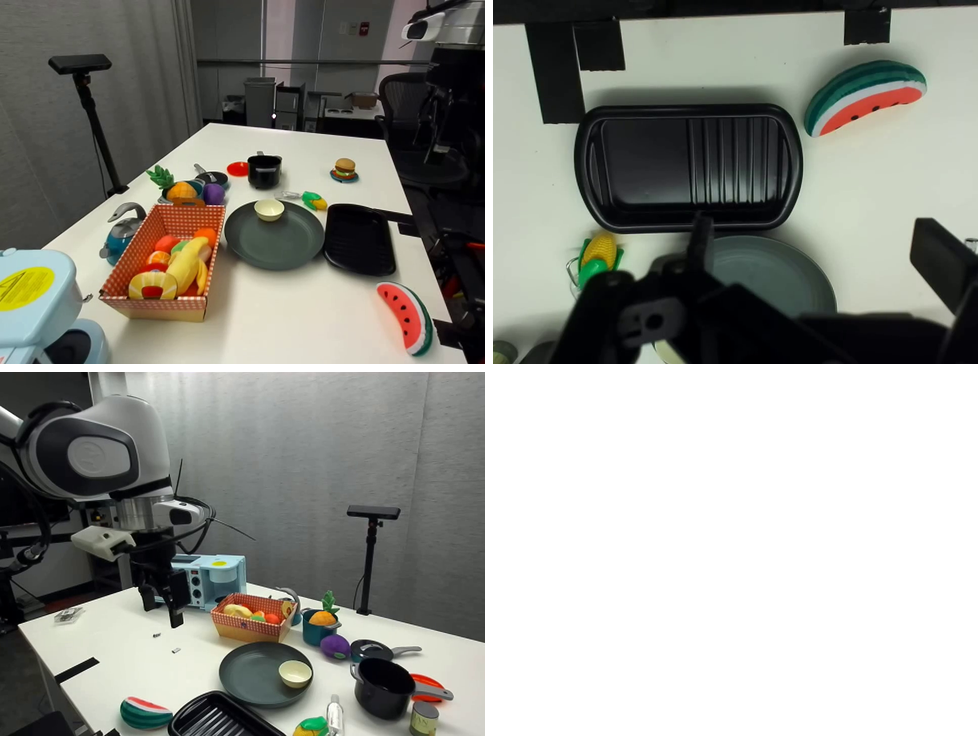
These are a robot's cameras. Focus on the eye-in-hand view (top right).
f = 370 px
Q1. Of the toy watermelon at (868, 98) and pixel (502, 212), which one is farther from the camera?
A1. My answer is pixel (502, 212).

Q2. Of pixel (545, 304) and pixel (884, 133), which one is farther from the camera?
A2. My answer is pixel (545, 304).

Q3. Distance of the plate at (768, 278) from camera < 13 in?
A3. no

